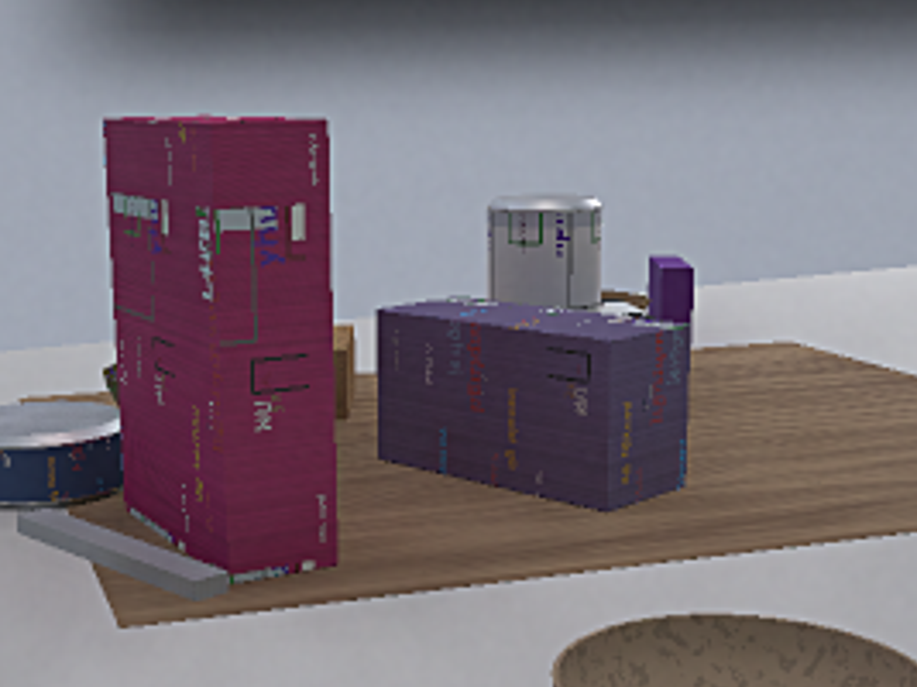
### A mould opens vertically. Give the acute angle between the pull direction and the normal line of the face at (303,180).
90°

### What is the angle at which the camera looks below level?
10°

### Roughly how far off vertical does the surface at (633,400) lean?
0°

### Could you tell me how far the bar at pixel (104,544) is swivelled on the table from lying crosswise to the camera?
44°

